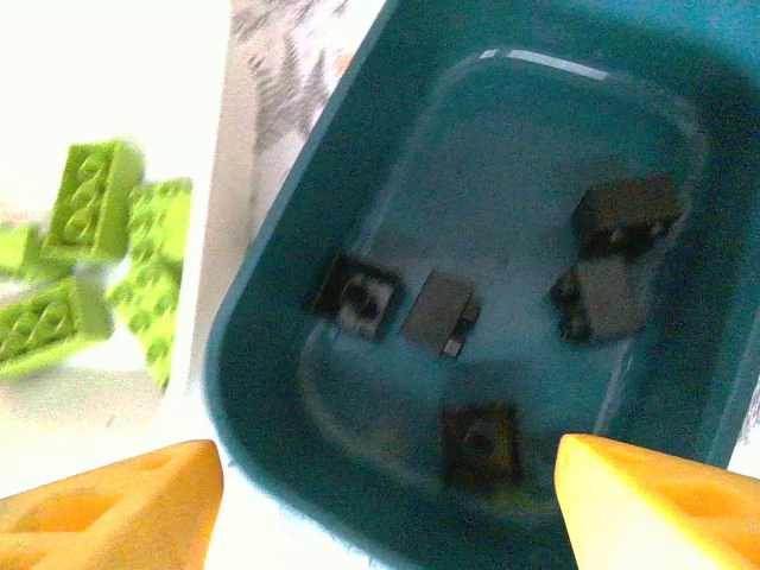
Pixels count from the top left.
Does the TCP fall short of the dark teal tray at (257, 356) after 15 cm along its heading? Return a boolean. false
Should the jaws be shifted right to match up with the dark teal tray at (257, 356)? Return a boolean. false
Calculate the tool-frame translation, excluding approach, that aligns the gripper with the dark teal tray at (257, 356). 5.0 cm to the left, 3.1 cm down
